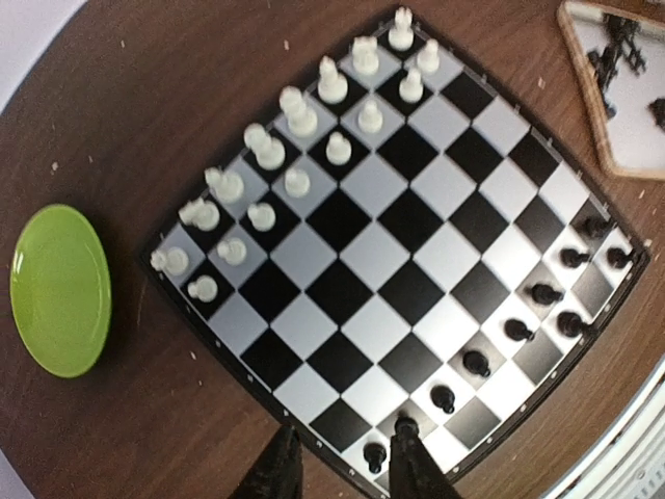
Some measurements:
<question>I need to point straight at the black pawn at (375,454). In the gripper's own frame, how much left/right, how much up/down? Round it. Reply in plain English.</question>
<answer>To line the gripper up with the black pawn at (375,454) in its own frame, it should move 0.02 metres to the right and 0.12 metres down.</answer>
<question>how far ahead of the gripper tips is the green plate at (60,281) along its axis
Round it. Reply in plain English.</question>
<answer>In the gripper's forward direction, the gap from the tips to the green plate at (60,281) measures 0.15 metres.</answer>
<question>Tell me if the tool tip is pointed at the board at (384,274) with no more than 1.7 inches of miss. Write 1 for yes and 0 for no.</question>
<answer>1</answer>
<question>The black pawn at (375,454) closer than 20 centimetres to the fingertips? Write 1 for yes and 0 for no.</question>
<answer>1</answer>
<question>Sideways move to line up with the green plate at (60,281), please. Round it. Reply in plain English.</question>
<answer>To line the gripper up with the green plate at (60,281), it needs to move 0.26 metres to the left.</answer>
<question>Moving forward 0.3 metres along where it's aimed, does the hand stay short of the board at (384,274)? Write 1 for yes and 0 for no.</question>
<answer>0</answer>
